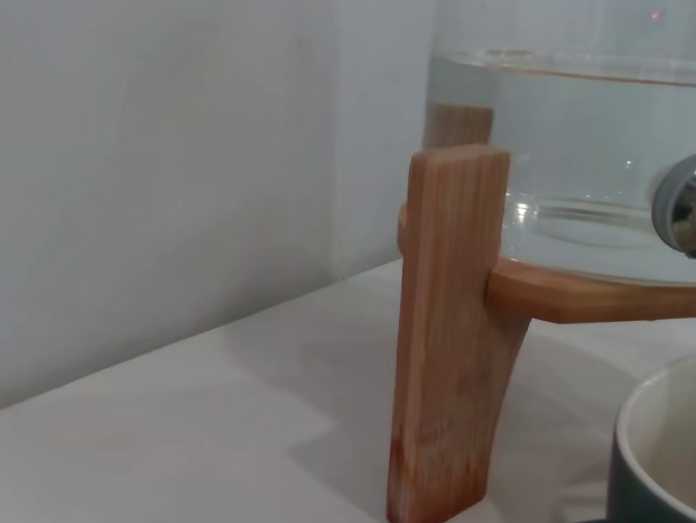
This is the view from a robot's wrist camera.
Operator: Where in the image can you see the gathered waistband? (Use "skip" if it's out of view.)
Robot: skip
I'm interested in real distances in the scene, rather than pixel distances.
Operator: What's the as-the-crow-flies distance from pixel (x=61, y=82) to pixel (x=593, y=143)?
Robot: roughly 235 millimeters
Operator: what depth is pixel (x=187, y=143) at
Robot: roughly 378 millimeters
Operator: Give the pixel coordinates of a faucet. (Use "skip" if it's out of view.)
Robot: (x=685, y=207)
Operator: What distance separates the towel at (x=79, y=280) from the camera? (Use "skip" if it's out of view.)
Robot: skip
